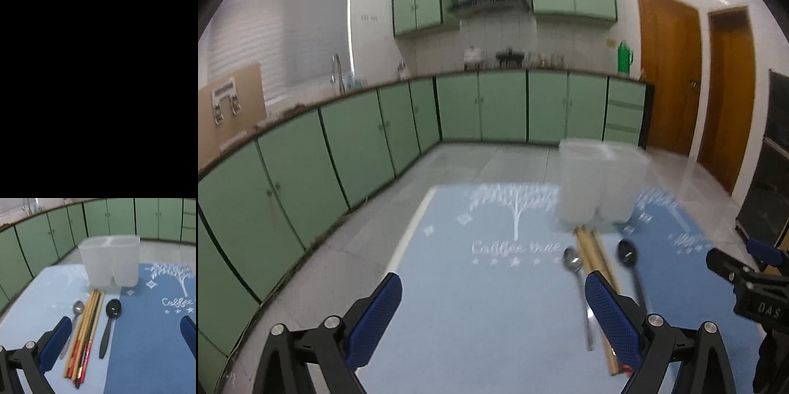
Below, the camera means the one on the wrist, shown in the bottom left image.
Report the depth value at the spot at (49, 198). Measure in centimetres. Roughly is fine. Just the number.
183

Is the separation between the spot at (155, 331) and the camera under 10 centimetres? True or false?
false

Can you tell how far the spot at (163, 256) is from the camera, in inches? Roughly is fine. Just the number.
57

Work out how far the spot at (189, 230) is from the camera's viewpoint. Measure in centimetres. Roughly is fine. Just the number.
143

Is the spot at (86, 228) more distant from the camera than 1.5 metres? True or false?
true

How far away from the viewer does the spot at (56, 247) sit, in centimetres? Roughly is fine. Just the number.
173

